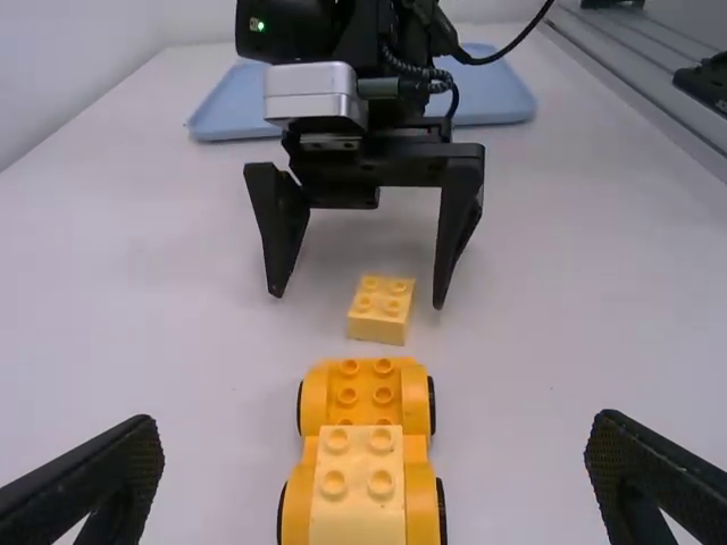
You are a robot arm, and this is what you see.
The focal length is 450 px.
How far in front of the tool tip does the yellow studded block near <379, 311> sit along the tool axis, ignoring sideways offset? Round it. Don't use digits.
Fourteen centimetres.
